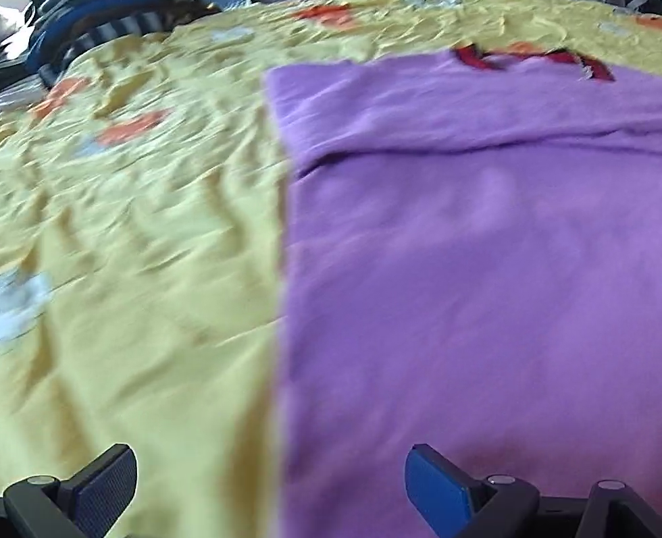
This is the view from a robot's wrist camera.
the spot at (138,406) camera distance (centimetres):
19.4
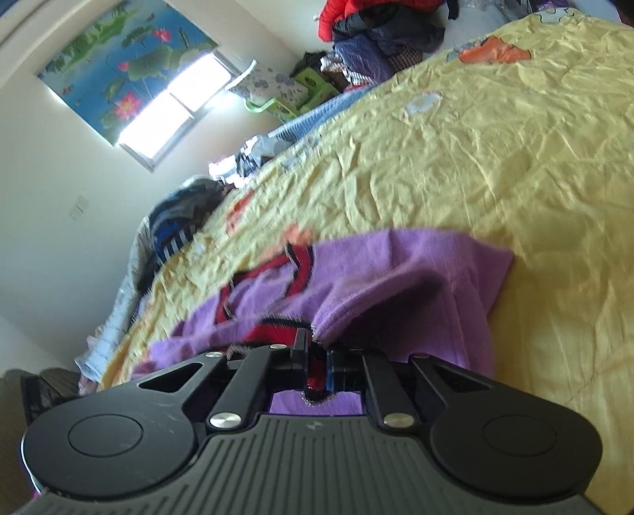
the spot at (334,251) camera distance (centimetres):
27.4
